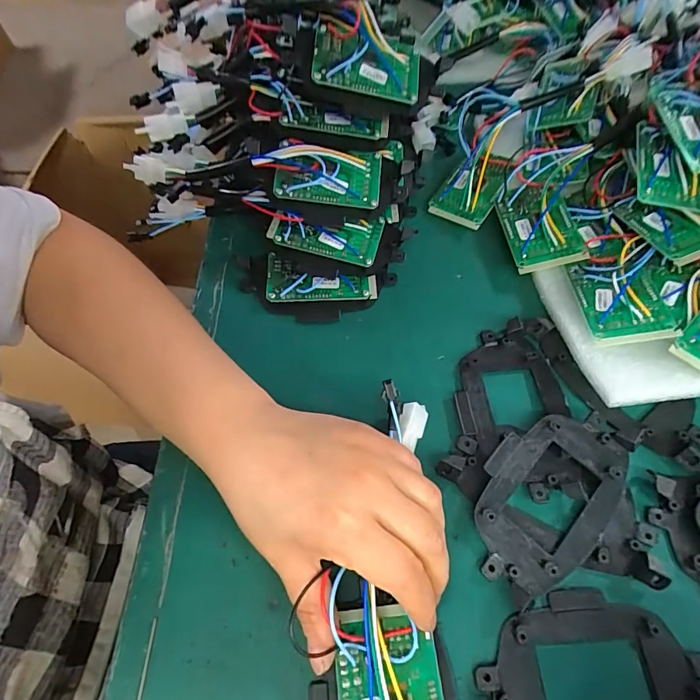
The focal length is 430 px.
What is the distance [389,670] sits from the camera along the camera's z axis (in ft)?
0.690

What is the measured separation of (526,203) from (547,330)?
111mm

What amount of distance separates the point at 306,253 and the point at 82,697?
1.113 ft

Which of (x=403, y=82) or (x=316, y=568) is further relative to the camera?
(x=403, y=82)

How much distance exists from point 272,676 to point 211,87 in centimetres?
40.2

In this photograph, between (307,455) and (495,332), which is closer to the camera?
(307,455)

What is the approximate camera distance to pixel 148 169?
0.332m

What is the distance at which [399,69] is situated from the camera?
1.029 ft

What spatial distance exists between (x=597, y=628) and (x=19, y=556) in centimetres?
31.3

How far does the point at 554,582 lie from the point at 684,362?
15.4 cm

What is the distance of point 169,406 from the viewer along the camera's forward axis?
236 mm

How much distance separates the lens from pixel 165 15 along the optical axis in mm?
348

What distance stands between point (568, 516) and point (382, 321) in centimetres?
16.8

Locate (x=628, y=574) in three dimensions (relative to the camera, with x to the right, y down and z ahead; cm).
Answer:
(15.2, 12.2, 23.7)

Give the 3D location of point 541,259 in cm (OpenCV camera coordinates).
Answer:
(14.4, -6.8, 32.5)

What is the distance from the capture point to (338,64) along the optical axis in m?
0.298

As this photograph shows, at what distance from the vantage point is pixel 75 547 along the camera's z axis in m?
0.298

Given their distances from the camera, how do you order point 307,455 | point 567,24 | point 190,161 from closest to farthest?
point 307,455 < point 190,161 < point 567,24

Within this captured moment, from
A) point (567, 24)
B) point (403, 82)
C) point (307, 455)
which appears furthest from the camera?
point (567, 24)

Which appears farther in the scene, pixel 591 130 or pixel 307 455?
pixel 591 130

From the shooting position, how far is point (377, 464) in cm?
21.6

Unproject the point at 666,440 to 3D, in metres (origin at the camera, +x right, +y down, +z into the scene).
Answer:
(0.200, 0.057, 0.274)

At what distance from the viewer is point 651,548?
0.242 m
